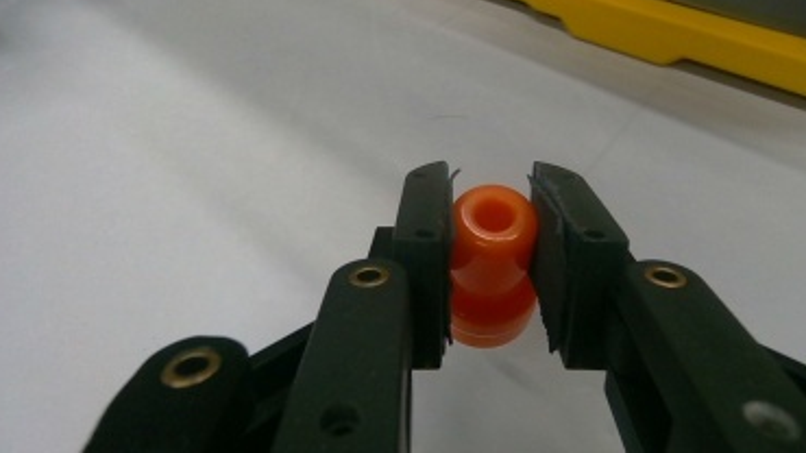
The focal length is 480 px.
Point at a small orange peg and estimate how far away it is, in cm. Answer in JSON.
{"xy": [493, 301], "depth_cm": 9.7}
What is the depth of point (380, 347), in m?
0.057
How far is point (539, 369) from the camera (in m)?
0.137
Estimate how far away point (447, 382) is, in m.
0.136
